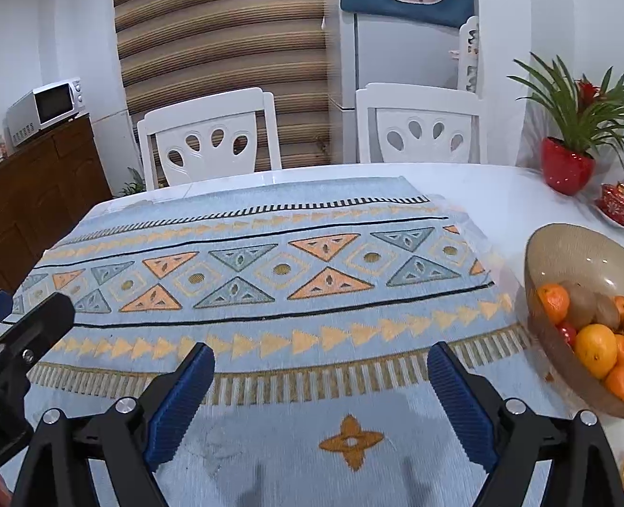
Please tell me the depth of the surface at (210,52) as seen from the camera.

53.6 in

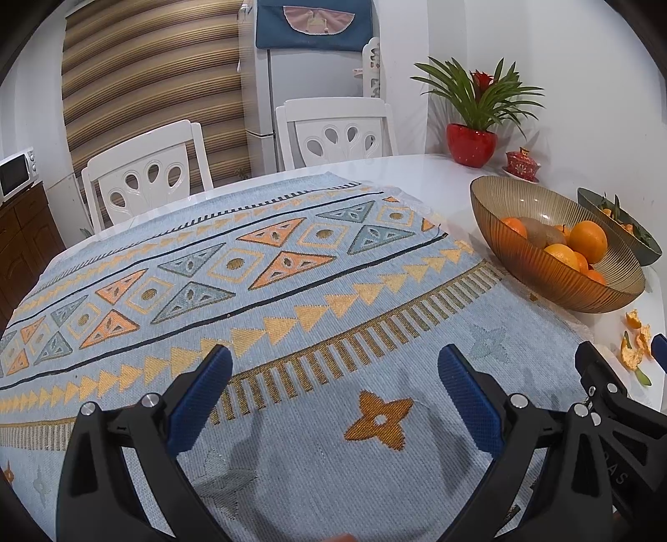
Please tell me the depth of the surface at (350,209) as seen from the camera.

12.9 in

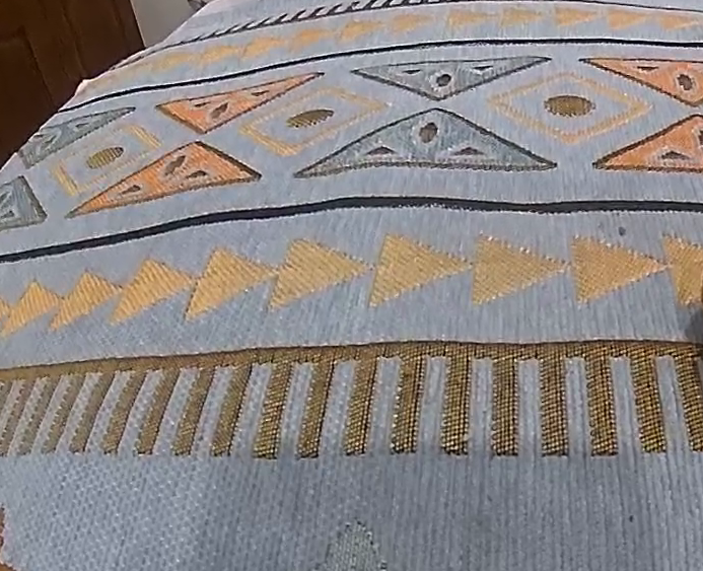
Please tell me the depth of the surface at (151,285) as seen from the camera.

7.6 in

